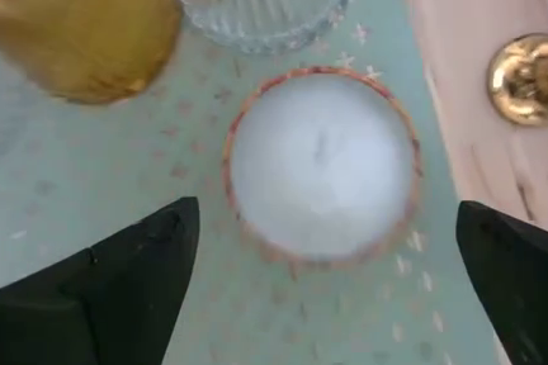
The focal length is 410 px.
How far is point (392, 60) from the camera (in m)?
0.15
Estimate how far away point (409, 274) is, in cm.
15.1
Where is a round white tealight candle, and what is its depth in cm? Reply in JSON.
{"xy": [321, 165], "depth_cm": 12.2}
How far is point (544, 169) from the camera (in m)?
0.30
